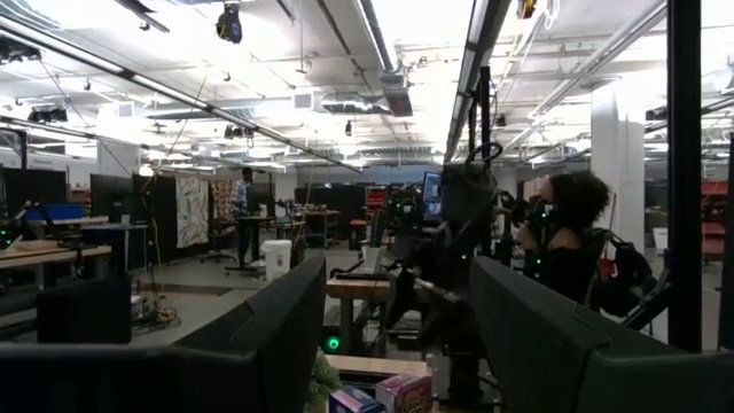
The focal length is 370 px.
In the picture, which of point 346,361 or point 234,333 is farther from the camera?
point 346,361

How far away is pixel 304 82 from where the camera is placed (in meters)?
5.00

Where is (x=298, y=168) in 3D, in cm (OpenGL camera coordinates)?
(-114.0, 66.9, -598.6)

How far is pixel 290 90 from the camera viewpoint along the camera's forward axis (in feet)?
17.19

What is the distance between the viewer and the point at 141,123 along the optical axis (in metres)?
5.56

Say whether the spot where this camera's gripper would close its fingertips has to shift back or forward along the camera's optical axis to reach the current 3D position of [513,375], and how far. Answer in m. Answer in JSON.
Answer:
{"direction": "back", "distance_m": 0.028}

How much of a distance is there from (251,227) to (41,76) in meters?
3.29

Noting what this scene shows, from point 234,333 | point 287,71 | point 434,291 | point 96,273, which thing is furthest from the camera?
point 287,71

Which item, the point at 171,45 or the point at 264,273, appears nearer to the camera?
the point at 171,45

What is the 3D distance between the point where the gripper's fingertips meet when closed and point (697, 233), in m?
0.72

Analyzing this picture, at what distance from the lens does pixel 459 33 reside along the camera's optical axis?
3.61m

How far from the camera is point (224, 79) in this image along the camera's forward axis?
4.81 m

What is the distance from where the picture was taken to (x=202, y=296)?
4710 mm

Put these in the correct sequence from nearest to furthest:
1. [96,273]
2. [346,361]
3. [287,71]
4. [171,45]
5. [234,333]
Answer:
[234,333]
[346,361]
[96,273]
[171,45]
[287,71]

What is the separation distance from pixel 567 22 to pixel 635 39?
0.65m

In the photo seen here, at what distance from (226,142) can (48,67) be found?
2258 millimetres

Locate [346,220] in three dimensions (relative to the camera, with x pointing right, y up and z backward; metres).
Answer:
(-0.354, -0.174, -5.813)

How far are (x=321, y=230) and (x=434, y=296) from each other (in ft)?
17.85

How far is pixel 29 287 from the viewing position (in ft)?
10.96

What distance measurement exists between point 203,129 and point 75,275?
305.5cm

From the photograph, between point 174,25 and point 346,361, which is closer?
point 346,361

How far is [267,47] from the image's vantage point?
4.06 m

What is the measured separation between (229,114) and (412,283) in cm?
561.8

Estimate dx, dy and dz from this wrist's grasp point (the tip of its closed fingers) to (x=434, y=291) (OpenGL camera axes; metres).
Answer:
(0.072, -0.086, -0.366)

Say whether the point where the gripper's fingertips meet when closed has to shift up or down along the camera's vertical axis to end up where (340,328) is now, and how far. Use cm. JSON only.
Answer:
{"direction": "down", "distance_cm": 62.0}

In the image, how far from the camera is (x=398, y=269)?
1.753ft

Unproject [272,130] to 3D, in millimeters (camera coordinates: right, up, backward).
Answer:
(-1524, 1245, -5820)
